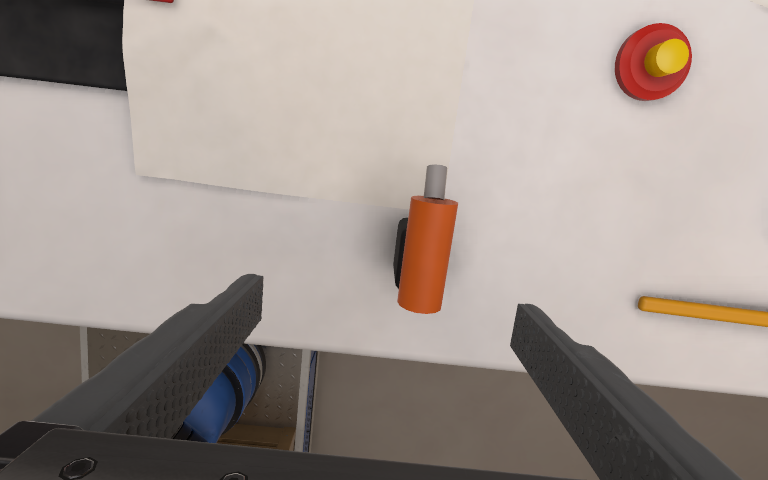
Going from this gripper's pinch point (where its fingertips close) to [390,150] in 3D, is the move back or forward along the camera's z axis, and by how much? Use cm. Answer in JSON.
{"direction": "forward", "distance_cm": 18.4}

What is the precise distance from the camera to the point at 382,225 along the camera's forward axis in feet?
1.32

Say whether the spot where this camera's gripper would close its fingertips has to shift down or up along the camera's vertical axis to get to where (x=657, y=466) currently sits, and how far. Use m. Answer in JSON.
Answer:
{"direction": "down", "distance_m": 0.020}

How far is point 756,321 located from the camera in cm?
40.6

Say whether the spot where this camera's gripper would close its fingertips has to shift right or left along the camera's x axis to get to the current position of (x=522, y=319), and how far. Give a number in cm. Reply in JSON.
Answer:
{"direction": "right", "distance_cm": 6.5}

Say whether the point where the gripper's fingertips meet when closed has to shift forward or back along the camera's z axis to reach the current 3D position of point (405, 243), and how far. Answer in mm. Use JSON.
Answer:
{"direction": "forward", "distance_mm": 103}

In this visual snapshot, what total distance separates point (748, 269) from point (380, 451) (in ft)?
3.85

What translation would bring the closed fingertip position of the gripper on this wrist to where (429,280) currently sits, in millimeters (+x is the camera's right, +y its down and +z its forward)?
(31, -6, 94)

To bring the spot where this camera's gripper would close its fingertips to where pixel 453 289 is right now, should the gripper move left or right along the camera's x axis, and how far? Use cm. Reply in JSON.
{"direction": "right", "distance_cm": 7.0}

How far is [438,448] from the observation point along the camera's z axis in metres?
1.30

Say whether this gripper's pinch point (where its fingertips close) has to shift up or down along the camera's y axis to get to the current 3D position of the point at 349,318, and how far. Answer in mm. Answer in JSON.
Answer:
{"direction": "down", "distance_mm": 47}

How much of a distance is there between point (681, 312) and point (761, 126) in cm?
19.5

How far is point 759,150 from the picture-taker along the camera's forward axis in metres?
0.39

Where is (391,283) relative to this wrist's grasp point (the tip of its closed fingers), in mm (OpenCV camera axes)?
(5, 9, 211)

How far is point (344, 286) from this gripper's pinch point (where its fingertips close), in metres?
0.22

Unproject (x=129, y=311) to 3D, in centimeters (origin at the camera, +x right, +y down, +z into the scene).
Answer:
(-26.8, 7.5, 42.1)

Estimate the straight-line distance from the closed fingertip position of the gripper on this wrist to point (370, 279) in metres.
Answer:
0.21

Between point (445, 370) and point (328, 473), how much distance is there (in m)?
1.25

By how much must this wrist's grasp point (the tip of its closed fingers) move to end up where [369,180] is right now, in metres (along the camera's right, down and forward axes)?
(-0.017, -0.095, 0.190)

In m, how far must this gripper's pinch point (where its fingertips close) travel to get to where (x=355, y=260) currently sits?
0.21
